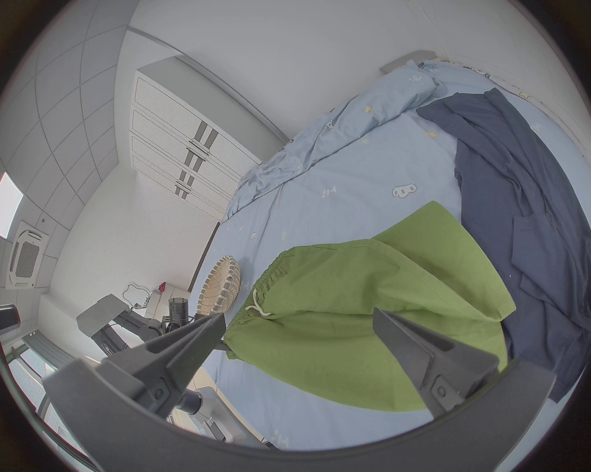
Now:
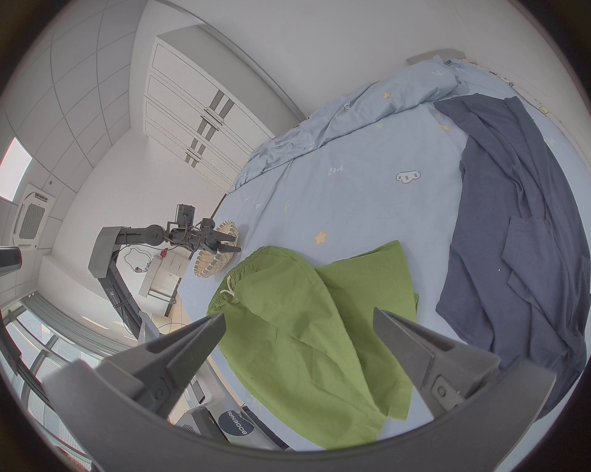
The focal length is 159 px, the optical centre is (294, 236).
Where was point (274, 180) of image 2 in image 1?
[267, 207]
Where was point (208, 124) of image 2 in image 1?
[194, 156]
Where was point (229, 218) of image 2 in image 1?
[226, 252]
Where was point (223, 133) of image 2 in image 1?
[210, 163]
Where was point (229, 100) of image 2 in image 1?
[213, 130]
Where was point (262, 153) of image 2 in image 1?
[251, 180]
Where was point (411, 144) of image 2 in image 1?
[401, 156]
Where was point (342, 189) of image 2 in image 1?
[338, 211]
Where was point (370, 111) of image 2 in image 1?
[354, 127]
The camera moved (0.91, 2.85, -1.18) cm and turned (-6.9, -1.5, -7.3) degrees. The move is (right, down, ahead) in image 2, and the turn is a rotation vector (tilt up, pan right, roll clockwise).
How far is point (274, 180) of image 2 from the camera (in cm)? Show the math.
Match in image 1: (267, 207)
Lens distortion: small
Corrected for the turn = (267, 207) rotated by (6.9, 1.5, 7.3) degrees = (276, 184)
Shift in y = 184 - 180 = 4 px, too small to triangulate
Depth ≈ 76.1 cm
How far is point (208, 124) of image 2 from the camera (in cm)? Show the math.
Match in image 1: (194, 156)
Lens distortion: too large to triangulate
Depth ≈ 128.9 cm
